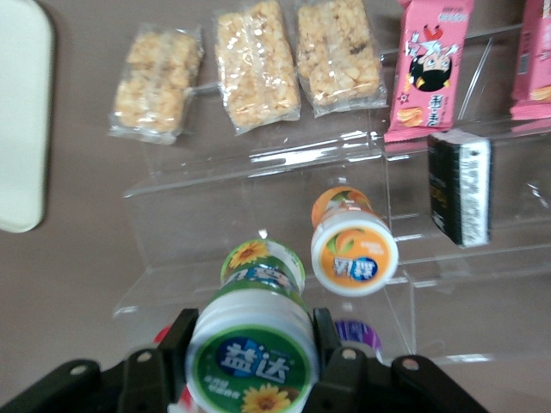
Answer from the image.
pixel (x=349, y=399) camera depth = 3 in
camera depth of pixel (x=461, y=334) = 16 in
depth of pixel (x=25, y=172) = 15 in
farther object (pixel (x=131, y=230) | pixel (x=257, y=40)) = Pixel (x=131, y=230)
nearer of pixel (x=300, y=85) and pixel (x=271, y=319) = Pixel (x=271, y=319)
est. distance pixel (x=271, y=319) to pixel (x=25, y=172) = 16 in
